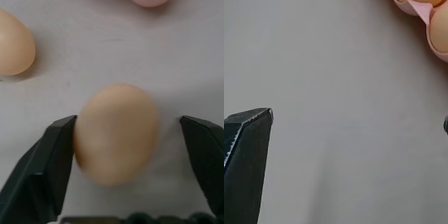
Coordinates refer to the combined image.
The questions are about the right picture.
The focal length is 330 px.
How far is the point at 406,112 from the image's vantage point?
0.687ft

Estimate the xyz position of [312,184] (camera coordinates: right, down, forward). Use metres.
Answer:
(-0.013, 0.041, 0.186)

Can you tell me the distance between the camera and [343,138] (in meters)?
0.198

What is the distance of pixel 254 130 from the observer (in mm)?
81

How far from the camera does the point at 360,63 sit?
0.223m

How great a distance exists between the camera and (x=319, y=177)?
188mm

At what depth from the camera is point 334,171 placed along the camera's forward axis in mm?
189

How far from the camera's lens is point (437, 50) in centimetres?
20.8

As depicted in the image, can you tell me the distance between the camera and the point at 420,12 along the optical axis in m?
0.206

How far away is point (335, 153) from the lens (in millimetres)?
194

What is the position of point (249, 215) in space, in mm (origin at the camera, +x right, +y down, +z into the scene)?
(-20, 24, 76)

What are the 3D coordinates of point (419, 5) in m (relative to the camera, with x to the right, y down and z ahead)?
(0.053, -0.068, 0.208)

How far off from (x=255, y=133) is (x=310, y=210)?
11.0 cm
